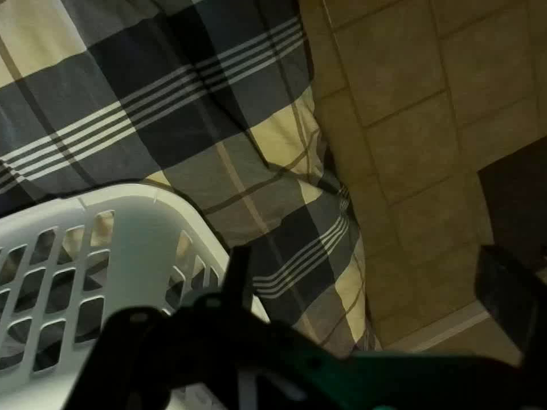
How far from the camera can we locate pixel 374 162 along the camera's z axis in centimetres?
141.8

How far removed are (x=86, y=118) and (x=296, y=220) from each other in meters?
0.30

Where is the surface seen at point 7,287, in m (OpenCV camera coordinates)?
(-0.297, 0.093, 0.477)

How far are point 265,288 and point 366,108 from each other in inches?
34.86

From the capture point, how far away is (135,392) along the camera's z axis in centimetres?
8.6

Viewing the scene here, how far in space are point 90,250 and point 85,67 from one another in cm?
20.5

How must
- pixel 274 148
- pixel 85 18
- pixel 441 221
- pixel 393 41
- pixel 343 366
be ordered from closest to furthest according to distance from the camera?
pixel 343 366, pixel 85 18, pixel 274 148, pixel 393 41, pixel 441 221

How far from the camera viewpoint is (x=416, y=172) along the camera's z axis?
146.6 cm

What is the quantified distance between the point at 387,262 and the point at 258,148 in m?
1.19

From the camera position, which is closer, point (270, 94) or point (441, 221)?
point (270, 94)

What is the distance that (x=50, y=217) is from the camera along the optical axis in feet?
1.75

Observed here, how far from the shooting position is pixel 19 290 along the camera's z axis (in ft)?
1.51

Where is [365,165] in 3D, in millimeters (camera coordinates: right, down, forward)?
(315, -133, 1419)

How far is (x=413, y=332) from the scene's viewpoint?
1.81 m

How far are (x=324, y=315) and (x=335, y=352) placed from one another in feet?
0.27

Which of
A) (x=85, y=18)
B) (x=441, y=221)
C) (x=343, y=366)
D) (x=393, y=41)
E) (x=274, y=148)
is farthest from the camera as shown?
(x=441, y=221)

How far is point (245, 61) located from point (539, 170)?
57.89 inches

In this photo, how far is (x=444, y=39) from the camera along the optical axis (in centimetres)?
128.0

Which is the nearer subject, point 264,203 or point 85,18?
point 85,18

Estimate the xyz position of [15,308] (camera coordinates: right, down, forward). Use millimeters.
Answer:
(-279, 112, 461)

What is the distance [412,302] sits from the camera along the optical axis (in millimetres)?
1743

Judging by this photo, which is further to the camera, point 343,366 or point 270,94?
point 270,94

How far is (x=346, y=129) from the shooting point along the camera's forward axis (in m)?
1.35
